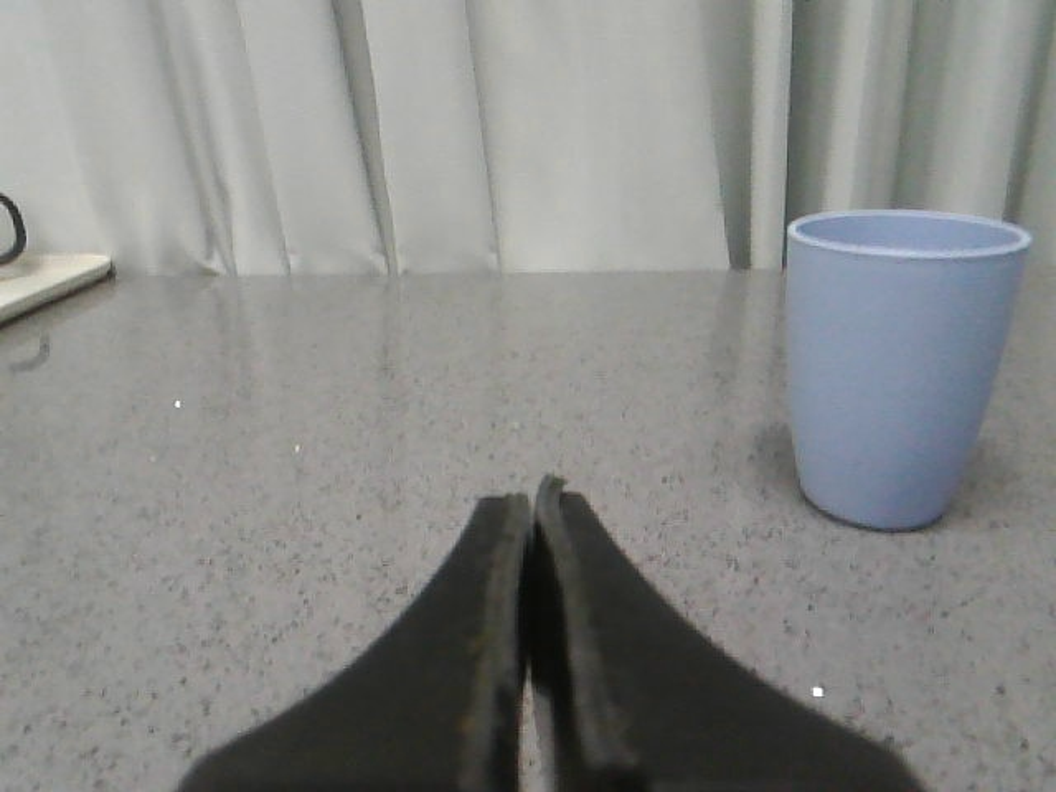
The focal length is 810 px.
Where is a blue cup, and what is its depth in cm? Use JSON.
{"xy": [900, 296], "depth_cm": 25.8}
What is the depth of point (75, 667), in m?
0.244
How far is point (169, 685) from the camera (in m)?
0.236
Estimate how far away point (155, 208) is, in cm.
68.7
